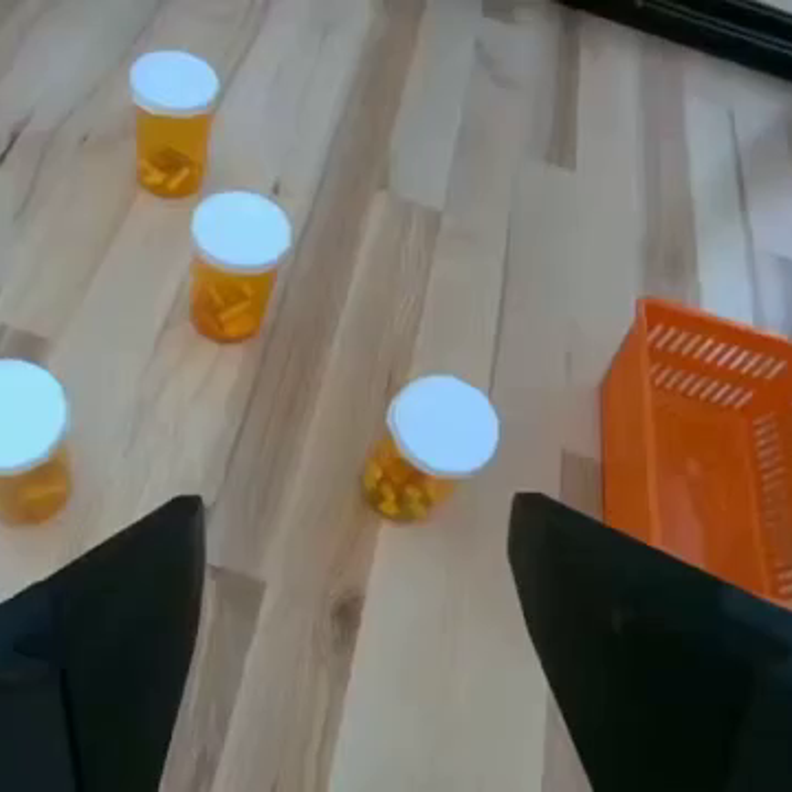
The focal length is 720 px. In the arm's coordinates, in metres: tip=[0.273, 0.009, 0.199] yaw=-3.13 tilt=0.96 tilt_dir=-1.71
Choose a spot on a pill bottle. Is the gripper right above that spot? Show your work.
Pill bottle: pixel (438, 441)
Spot straight below the gripper: (217, 743)
Error right in the picture ≈ 0.074 m
Error up in the picture ≈ 0.103 m
Picture right, in the arm's axes = (cos(yaw), sin(yaw)) = (cos(-3.13), sin(-3.13)) = (-1.000, -0.012)
Picture up, in the arm's axes = (-sin(yaw), cos(yaw)) = (0.012, -1.000)
Move = error right * picture right + error up * picture up = 0.074 * (-1.000, -0.012) + 0.103 * (0.012, -1.000) = (-0.073, -0.104) m
Goal = tip + move = (0.273, 0.009) + (-0.073, -0.104) = (0.200, -0.095) m
Distance to move = sqrt((-0.073)^2 + (-0.104)^2) = 0.127 m
Lined up (within 0.02 m)? 0.127 >= 0.02, so no
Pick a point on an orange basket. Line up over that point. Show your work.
Orange basket: pixel (738, 487)
Spot straight below the gripper: (217, 743)
Error right in the picture ≈ 0.273 m
Error up in the picture ≈ 0.135 m
Picture right, in the arm's axes = (cos(yaw), sin(yaw)) = (cos(-3.13), sin(-3.13)) = (-1.000, -0.012)
Picture up, in the arm's axes = (-sin(yaw), cos(yaw)) = (0.012, -1.000)
Move = error right * picture right + error up * picture up = 0.273 * (-1.000, -0.012) + 0.135 * (0.012, -1.000) = (-0.271, -0.138) m
Goal = tip + move = (0.273, 0.009) + (-0.271, -0.138) = (0.002, -0.129) m
Distance to move = sqrt((-0.271)^2 + (-0.138)^2) = 0.304 m
Lined up already (within 0.02 m)? 0.304 >= 0.02, so no
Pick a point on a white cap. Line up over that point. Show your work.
White cap: pixel (3, 408)
Spot straight below the gripper: (217, 743)
Error right in the picture ≈ -0.092 m
Error up in the picture ≈ 0.097 m
Picture right, in the arm's axes = (cos(yaw), sin(yaw)) = (cos(-3.13), sin(-3.13)) = (-1.000, -0.012)
Picture up, in the arm's axes = (-sin(yaw), cos(yaw)) = (0.012, -1.000)
Move = error right * picture right + error up * picture up = -0.092 * (-1.000, -0.012) + 0.097 * (0.012, -1.000) = (0.093, -0.096) m
Goal = tip + move = (0.273, 0.009) + (0.093, -0.096) = (0.366, -0.087) m
Distance to move = sqrt(0.093^2 + (-0.096)^2) = 0.134 m
Lined up already (within 0.02 m)? 0.134 >= 0.02, so no
